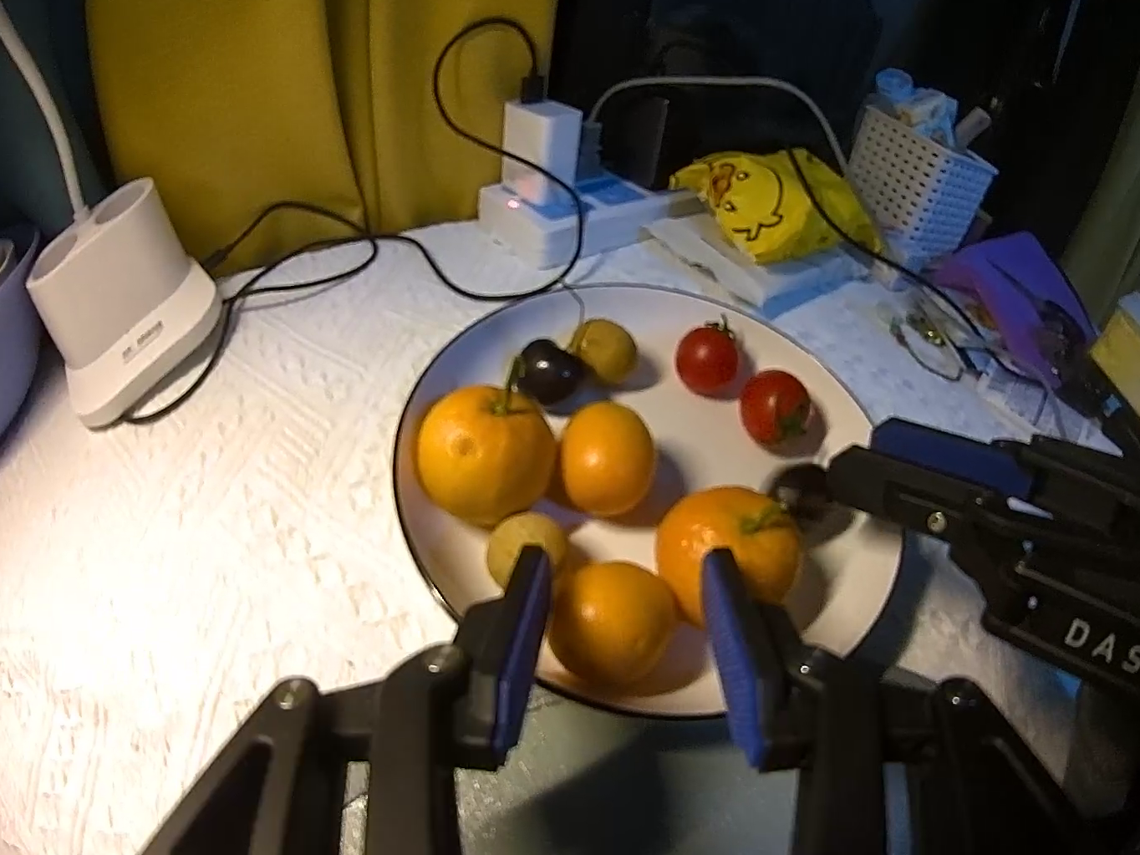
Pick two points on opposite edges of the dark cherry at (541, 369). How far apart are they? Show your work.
True size ≈ 2.6 cm
Endpoints: (517, 355), (577, 391)
Size in pixels = √((577 - 517)² + (391 - 355)²) = 70 px
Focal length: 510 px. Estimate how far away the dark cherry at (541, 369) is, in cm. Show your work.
Distance from the camera = focal length × true size / size in pixels = 510 × 2.6 / 70 = 18.9 cm
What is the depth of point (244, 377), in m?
0.188
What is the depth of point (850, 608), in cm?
14.6
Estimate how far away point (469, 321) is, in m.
0.237
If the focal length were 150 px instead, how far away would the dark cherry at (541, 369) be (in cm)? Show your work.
Distance from the camera = focal length × true size / size in pixels = 150 × 2.6 / 70 = 5.6 cm
